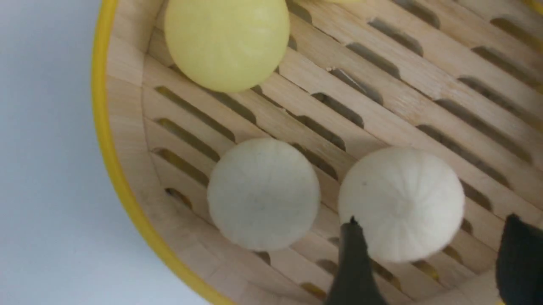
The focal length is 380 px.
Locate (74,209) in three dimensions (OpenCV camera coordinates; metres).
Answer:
(-0.130, 0.032, 0.245)

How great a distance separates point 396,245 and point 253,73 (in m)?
0.098

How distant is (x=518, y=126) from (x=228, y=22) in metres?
0.139

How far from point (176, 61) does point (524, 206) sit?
0.174 metres

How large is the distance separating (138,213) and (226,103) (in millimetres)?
69

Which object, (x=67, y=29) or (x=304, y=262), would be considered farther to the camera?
(x=67, y=29)

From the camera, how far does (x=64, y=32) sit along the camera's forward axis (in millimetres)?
242

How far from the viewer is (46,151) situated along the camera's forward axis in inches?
9.71

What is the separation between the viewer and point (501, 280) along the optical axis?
4.22 inches

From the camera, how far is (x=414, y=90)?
18.4 centimetres

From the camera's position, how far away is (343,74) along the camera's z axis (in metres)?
0.189

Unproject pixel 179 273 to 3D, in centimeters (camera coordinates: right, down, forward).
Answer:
(-4.4, 5.0, 16.8)

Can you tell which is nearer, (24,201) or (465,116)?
(465,116)

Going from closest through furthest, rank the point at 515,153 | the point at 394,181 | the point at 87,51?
the point at 394,181
the point at 515,153
the point at 87,51

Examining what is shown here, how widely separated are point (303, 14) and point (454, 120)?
0.088 m

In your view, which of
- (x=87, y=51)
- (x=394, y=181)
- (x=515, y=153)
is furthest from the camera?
(x=87, y=51)

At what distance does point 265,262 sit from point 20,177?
0.567 feet

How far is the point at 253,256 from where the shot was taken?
0.200m

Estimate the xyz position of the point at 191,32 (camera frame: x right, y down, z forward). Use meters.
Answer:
(-0.038, -0.054, 0.164)

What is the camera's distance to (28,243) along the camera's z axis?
25.0 centimetres

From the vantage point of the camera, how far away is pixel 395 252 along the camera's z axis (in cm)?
16.7

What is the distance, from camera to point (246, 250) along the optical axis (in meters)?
0.200
